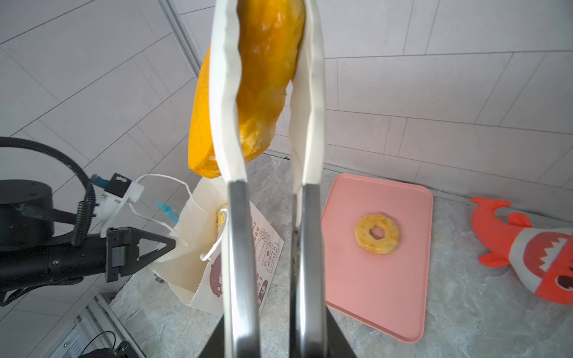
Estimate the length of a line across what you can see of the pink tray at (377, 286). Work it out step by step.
Actual size ~ 37.5 cm
Edge pixels: (369, 325), (379, 179)
Apparent size = sqrt((379 - 369)**2 + (325 - 179)**2) = 146 px
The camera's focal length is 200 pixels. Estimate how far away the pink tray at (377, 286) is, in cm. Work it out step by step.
Distance from the camera = focal length * actual size / apparent size = 200 * 37.5 / 146 = 51.4 cm
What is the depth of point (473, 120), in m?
0.42
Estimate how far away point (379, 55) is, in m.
0.43
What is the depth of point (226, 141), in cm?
6.6
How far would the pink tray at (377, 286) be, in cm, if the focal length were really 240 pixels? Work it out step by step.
Distance from the camera = focal length * actual size / apparent size = 240 * 37.5 / 146 = 61.6 cm
